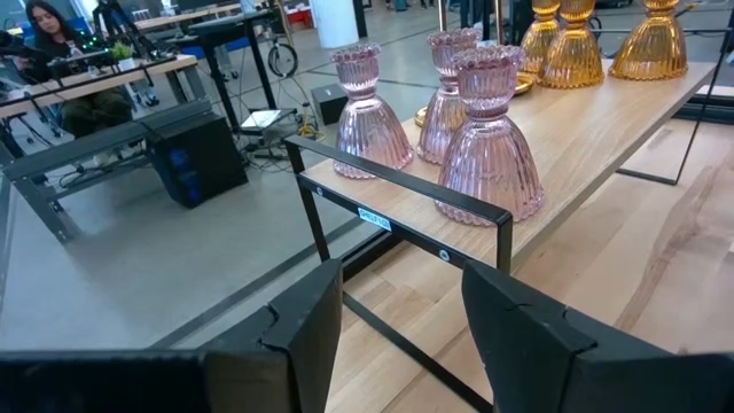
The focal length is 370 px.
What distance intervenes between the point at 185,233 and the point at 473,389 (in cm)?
220.2

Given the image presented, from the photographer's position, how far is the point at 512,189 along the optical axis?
213 mm

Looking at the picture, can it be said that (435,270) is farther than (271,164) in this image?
No

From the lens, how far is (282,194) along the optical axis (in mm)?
2224

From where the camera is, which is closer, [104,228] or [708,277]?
[708,277]

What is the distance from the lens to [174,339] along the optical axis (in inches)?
59.97

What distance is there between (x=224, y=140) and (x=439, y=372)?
2.440 meters

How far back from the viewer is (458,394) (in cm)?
26.2

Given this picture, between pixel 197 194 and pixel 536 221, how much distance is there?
2.505 m

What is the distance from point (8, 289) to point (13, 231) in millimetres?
841

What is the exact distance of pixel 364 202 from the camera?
0.263m

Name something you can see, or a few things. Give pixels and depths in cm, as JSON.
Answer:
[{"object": "pink holders", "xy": [487, 137], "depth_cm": 22.5}]

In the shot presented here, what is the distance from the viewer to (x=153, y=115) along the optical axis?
7.421ft

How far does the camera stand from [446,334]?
0.301 metres

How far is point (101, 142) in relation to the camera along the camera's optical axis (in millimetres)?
2210

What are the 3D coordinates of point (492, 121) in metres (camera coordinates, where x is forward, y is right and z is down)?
(0.223, 0.073, -0.054)

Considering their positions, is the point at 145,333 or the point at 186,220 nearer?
the point at 145,333

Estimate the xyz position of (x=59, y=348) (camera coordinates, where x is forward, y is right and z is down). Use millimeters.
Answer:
(1640, -1389, 615)
